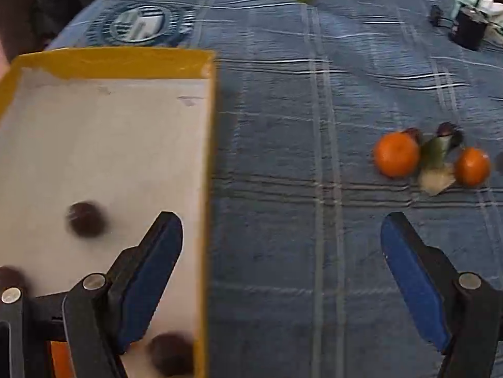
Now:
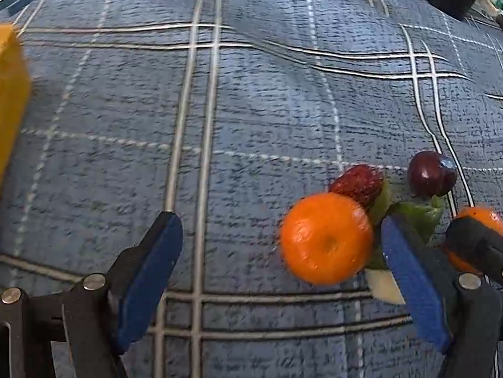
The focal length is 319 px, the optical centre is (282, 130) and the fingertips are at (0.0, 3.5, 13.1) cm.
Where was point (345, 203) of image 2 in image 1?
[404, 137]
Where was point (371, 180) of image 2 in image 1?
[417, 132]
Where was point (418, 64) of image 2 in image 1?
[440, 79]
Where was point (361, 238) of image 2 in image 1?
[413, 149]
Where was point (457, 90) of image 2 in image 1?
[467, 94]
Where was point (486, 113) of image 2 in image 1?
[485, 105]
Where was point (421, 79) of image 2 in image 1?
[442, 88]
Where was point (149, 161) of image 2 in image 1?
[303, 127]
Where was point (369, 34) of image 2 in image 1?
[410, 64]
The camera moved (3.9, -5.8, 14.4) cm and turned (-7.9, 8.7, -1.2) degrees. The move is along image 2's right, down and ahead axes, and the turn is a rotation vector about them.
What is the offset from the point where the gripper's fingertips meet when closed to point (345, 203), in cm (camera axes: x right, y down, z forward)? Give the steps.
Same point in image 1: (404, 137)
Lens distortion: small
Corrected for the turn = (404, 137) rotated by (7.9, -8.7, 1.2) degrees = (352, 95)
Shift in y = 95 − 203 = -108 px
Pixels from centre = 95 − 130 = -35 px
Depth = (focal length × move down − pixels from centre × move ahead) ÷ shift = (319 × (-5.8) − (-35) × 14.4) ÷ (-108) = (-1850.2 − (-504)) ÷ (-108) = -1346.2 ÷ (-108) = 12.5 cm
Right of the camera = (x − centre x) × depth ÷ focal length = (345 − 282) × 12.5 ÷ 319 = 2.5 cm
Down from the camera = (y − centre y) × depth ÷ focal length = (203 − 130) × 12.5 ÷ 319 = 2.9 cm
Offset = (right, down, depth) − fingertips = (2.5, 2.9, 12.5) − (0.0, 3.5, 13.1) = (2.5, -0.6, -0.6) cm
Between the fingers? maybe
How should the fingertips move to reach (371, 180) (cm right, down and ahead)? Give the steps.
Same point in image 1: (417, 132)
Lens distortion: small
Corrected for the turn = (417, 132) rotated by (7.9, -8.7, 1.2) degrees = (364, 91)
Shift in y = 91 − 180 = -89 px
Pixels from centre = 91 − 130 = -39 px
Depth = (focal length × move down − pixels from centre × move ahead) ÷ shift = (319 × (-5.8) − (-39) × 14.4) ÷ (-89) = (-1850.2 − (-561.6)) ÷ (-89) = -1288.6 ÷ (-89) = 14.5 cm
Right of the camera ≈ 4.2 cm
Down from the camera ≈ 2.3 cm
Offset = (right, down, depth) − fingertips = (4.2, 2.3, 14.5) − (0.0, 3.5, 13.1) = (4.2, -1.2, 1.4) cm
Between the fingers? no
